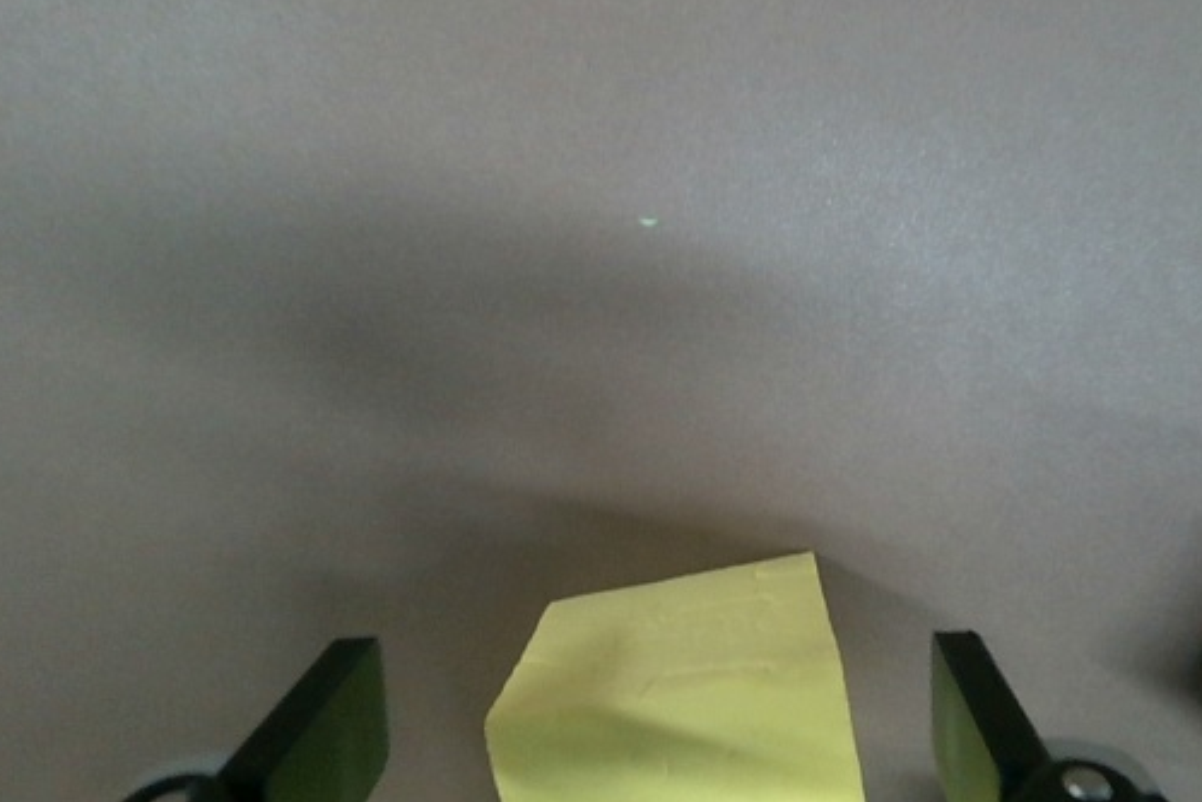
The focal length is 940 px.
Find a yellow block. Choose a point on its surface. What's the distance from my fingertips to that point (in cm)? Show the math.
Where the fingertips would meet: pixel (659, 646), depth ≈ 16.4 cm
Yellow block: pixel (670, 735), depth ≈ 14.8 cm
Forward = object depth - fingertip depth = 14.8 - 16.4 = -1.6 cm
Right of the fingertips ≈ 0.3 cm
Down from the fingertips ≈ 0.9 cm
Straight-line distance = sqrt(forward^2 + right^2 + down^2) = sqrt((-1.6)^2 + 0.3^2 + 0.9^2) = 1.9 cm
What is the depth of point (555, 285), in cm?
21.1
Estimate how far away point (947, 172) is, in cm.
21.0
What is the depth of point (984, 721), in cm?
12.0
